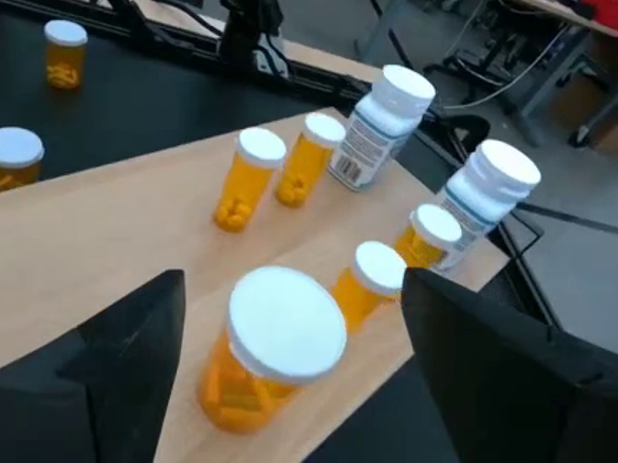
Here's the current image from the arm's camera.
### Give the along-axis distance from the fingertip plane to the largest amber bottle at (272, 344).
roughly 35 mm

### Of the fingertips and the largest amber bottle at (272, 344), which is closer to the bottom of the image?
the largest amber bottle at (272, 344)

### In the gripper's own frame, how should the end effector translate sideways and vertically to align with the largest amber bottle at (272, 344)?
left by 2 mm and down by 44 mm

